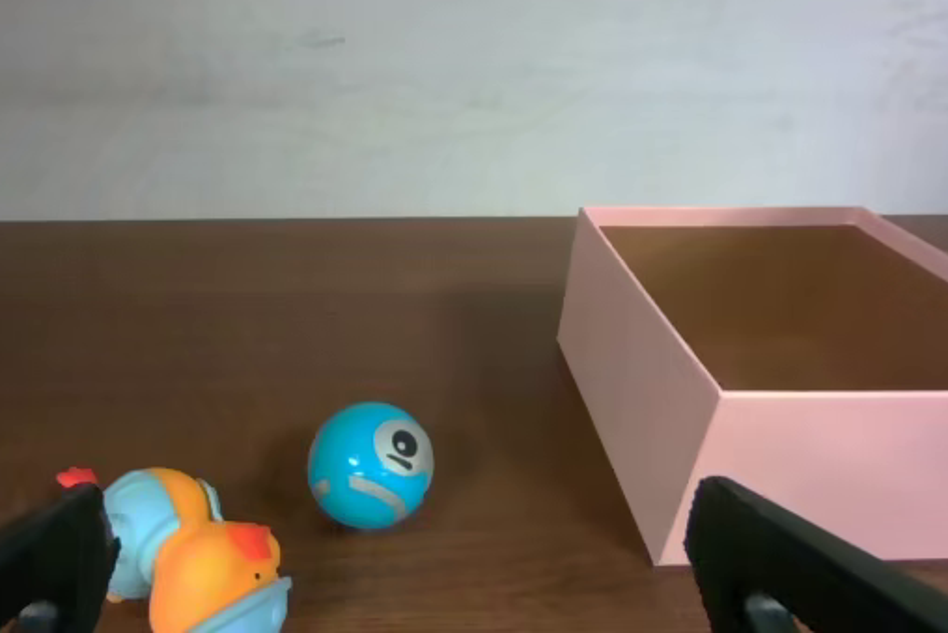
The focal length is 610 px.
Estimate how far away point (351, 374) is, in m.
0.40
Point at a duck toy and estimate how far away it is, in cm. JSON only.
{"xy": [191, 549], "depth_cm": 22.0}
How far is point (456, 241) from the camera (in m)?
0.57
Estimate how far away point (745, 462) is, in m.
0.24
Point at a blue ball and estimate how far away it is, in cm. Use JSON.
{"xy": [370, 464], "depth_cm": 25.9}
